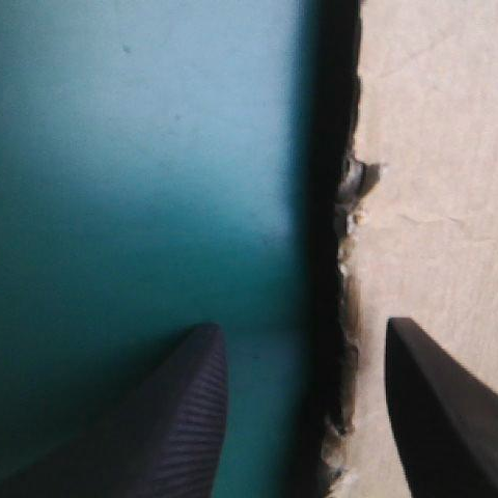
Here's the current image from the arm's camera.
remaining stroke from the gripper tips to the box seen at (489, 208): 0.04 m
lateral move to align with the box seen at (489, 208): Right by 0.06 m
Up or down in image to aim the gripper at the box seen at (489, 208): Up
